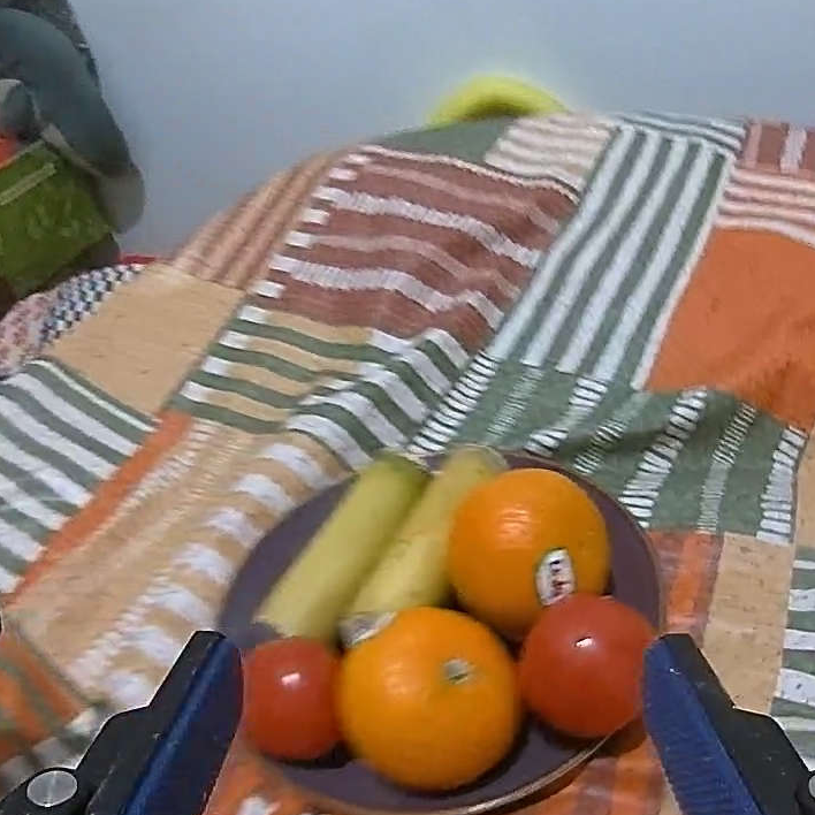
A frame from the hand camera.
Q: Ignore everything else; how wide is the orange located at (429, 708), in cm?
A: I'd say 6.2 cm.
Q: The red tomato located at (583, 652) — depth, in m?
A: Looks like 0.221 m.
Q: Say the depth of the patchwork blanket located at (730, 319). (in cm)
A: Its depth is about 41.4 cm.
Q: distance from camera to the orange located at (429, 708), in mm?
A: Its depth is about 222 mm.
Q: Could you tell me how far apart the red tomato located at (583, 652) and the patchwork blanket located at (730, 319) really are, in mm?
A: ~282 mm
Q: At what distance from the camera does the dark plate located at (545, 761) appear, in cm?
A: Roughly 23.3 cm from the viewpoint.
